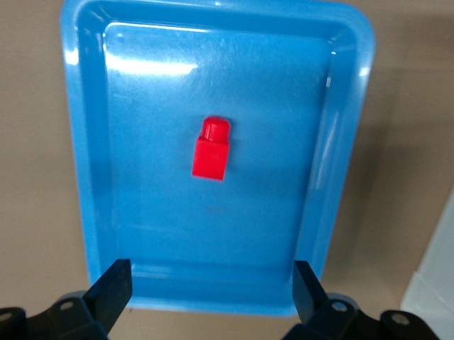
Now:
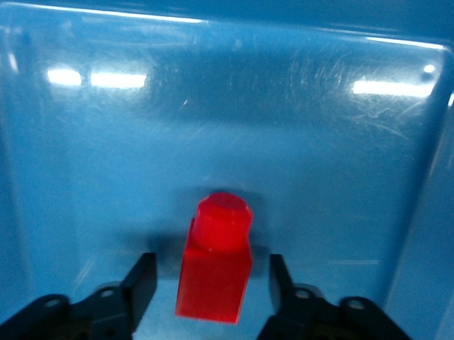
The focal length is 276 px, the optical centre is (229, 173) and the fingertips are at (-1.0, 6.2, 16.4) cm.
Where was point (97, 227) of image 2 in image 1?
[151, 137]
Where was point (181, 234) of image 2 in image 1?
[194, 141]
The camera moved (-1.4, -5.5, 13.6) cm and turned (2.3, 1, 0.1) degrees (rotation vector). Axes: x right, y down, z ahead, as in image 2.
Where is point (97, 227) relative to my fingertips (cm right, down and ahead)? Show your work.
In image 1: (151, 137)
Lens distortion: small
Without the rotation = (151, 137) rotated by (-2.3, -1, -0.1) degrees = (146, 148)
Parallax in y = 148 - 227 = -79 px
Pixels from centre = 148 - 173 = -25 px
Depth = (focal length * move down - pixels from centre * move ahead) / parallax = (276 * (-5.5) - (-25) * 13.6) / (-79) = (-1518 - (-340)) / (-79) = -1178 / (-79) = 14.9 cm
Right of the camera = (x - centre x) * depth / focal length = (97 - 229) * 14.9 / 276 = -7.1 cm
Down from the camera = (y - centre y) * depth / focal length = (227 - 173) * 14.9 / 276 = 2.9 cm
From the fingertips = (right, down, depth) - fingertips = (-7.1, 2.9, 14.9) - (-1.0, 6.2, 16.4) = (-6.1, -3.3, -1.5) cm
Would closing now pinch that exact spot? no
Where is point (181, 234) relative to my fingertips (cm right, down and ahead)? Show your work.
In image 1: (194, 141)
Lens distortion: small
Without the rotation = (194, 141) rotated by (-2.3, -1, -0.1) degrees = (189, 152)
Parallax in y = 152 - 234 = -82 px
Pixels from centre = 152 - 173 = -21 px
Depth = (focal length * move down - pixels from centre * move ahead) / parallax = (276 * (-5.5) - (-21) * 13.6) / (-82) = (-1518 - (-285.6)) / (-82) = -1232.4 / (-82) = 15.0 cm
Right of the camera = (x - centre x) * depth / focal length = (181 - 229) * 15.0 / 276 = -2.6 cm
Down from the camera = (y - centre y) * depth / focal length = (234 - 173) * 15.0 / 276 = 3.3 cm
From the fingertips = (right, down, depth) - fingertips = (-2.6, 3.3, 15.0) - (-1.0, 6.2, 16.4) = (-1.6, -2.9, -1.4) cm
Would closing now pinch that exact spot? no
